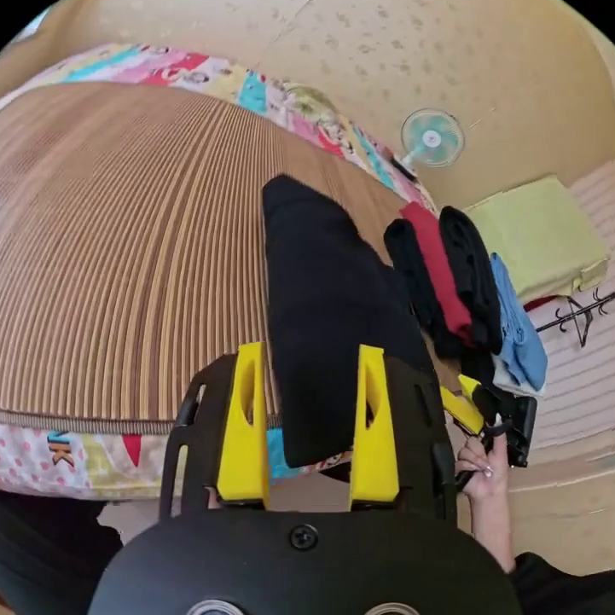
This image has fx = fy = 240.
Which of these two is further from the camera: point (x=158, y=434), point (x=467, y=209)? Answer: Point (x=467, y=209)
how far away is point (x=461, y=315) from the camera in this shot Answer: Around 45.4 centimetres
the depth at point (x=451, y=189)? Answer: Around 177.8 centimetres
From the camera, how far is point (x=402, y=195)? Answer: Around 101.0 centimetres
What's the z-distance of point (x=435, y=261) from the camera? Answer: Around 52.2 centimetres
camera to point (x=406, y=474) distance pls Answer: Around 5.7 centimetres
